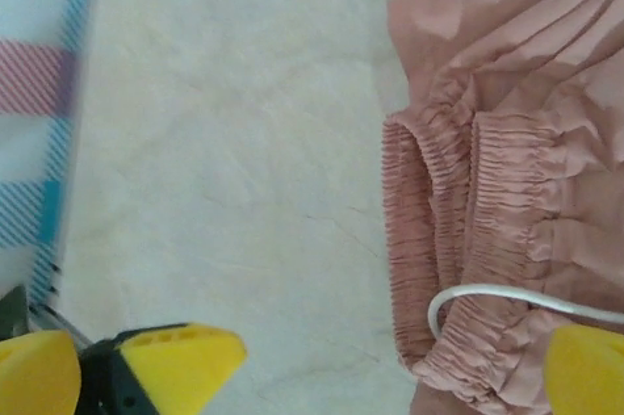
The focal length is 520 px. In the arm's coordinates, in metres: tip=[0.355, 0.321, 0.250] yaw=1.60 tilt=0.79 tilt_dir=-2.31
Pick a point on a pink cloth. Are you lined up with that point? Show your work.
Pink cloth: at (557, 147)
Where the gripper would land, going straight down: (547, 248)
Gap right in the picture ≈ 0.007 m
Gap up in the picture ≈ 0.049 m
Picture right, in the arm's axes = (cos(yaw), sin(yaw)) = (cos(1.60), sin(1.60)) = (-0.029, 1.000)
Picture up, in the arm's axes = (-sin(yaw), cos(yaw)) = (-1.000, -0.029)
Move = gap right × picture right + gap up × picture up = 0.007 × (-0.029, 1.000) + 0.049 × (-1.000, -0.029) = (-0.049, 0.006) m
Target = tip + move = (0.355, 0.321) + (-0.049, 0.006) = (0.306, 0.327) m
Distance to move = √((-0.049)² + 0.006²) = 0.049 m
Lined up (within 0.02 m)? 0.049 ≥ 0.02, so no
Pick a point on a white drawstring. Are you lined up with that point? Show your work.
White drawstring: at (539, 298)
Where the gripper would land, going straight down: (547, 248)
Gap right in the picture ≈ -0.002 m
Gap up in the picture ≈ -0.023 m
Picture right, in the arm's axes = (cos(yaw), sin(yaw)) = (cos(1.60), sin(1.60)) = (-0.029, 1.000)
Picture up, in the arm's axes = (-sin(yaw), cos(yaw)) = (-1.000, -0.029)
Move = gap right × picture right + gap up × picture up = -0.002 × (-0.029, 1.000) + (-0.023) × (-1.000, -0.029) = (0.023, -0.001) m
Target = tip + move = (0.355, 0.321) + (0.023, -0.001) = (0.378, 0.320) m
Distance to move = √(0.023² + (-0.001)²) = 0.023 m
Lined up (within 0.02 m)? 0.023 ≥ 0.02, so no
